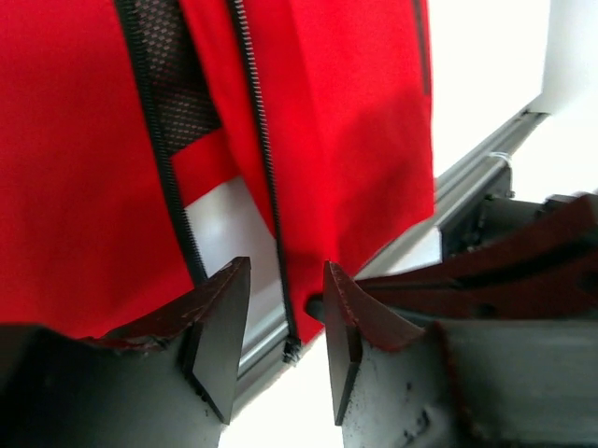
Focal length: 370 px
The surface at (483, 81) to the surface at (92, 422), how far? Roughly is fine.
Around 17 inches.
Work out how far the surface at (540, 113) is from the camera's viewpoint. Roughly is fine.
The surface at (540, 113) sits about 23 inches away.
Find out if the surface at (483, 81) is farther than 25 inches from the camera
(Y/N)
N.
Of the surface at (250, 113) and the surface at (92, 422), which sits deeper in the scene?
The more distant is the surface at (250, 113).
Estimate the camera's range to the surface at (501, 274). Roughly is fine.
I'd say 5 inches.
